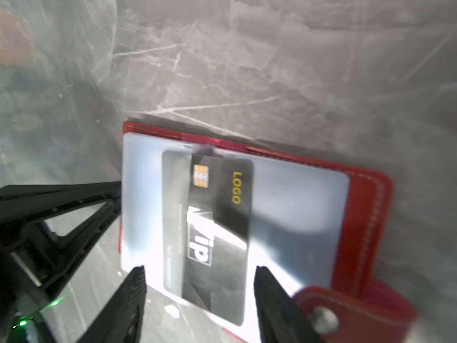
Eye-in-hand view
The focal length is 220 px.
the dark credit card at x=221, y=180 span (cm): 8
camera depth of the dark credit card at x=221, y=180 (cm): 11
